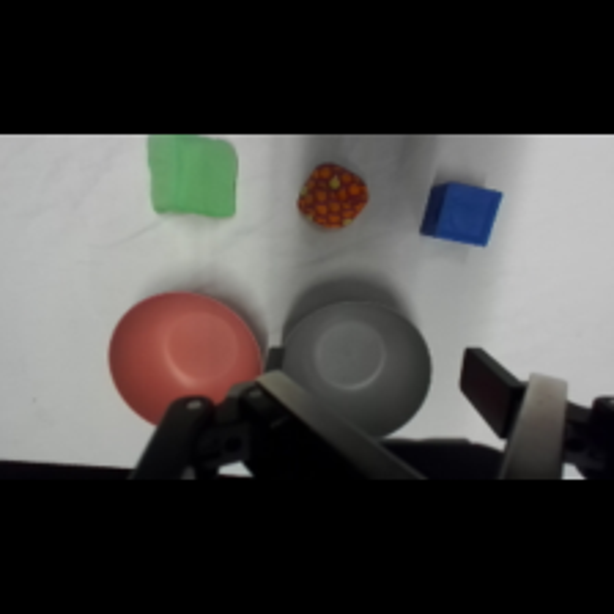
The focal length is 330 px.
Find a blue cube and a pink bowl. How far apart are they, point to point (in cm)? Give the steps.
Blue cube: at (461, 215), depth ≈ 33.6 cm
Pink bowl: at (182, 354), depth ≈ 42.9 cm
Gap across the image ≈ 35.4 cm
Depth gap = 42.9 - 33.6 = 9.3 cm
Distance = sqrt(gap across the image^2 + depth gap^2) = sqrt(35.4^2 + 9.3^2) = 36.6 cm
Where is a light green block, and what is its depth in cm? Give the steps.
Location: (193, 174)
Edge pixels: (152, 175), (237, 175)
Span in pixels = 237 - 152 = 85 px
Physical span ≈ 8.9 cm
Distance from the camera = focal length * physical span / span in pixels = 330 * 8.9 / 85 = 34.6 cm
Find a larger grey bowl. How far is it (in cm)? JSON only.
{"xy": [357, 357], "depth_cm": 42.6}
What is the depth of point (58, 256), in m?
0.403
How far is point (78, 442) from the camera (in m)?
0.468
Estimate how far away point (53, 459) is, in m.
0.475
